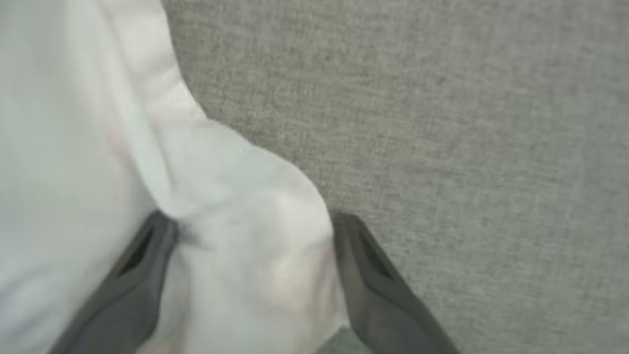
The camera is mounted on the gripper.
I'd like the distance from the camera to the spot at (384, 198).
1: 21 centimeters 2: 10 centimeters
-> 2
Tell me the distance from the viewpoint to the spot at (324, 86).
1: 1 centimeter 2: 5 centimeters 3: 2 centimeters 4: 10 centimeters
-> 4
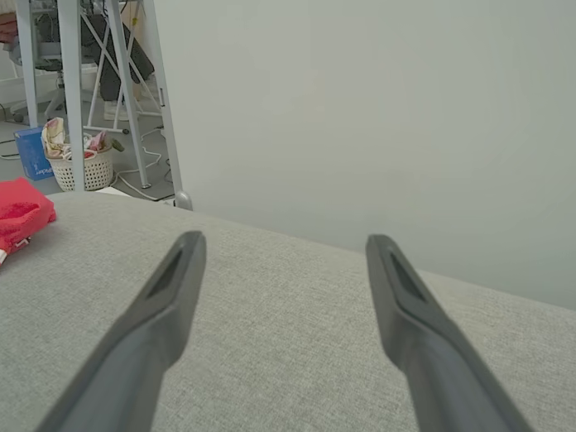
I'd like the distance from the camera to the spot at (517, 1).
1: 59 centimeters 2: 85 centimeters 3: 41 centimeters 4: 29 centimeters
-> 3
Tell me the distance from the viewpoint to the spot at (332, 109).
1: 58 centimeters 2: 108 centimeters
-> 1
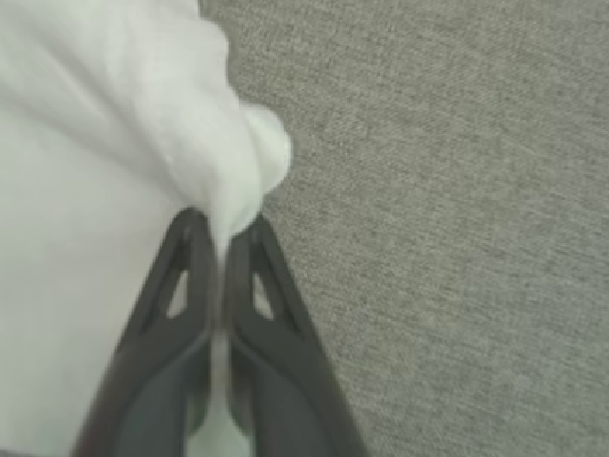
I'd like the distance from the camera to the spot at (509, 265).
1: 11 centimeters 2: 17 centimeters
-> 2
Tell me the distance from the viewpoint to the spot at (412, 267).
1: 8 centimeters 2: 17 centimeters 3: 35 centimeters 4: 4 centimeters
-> 2
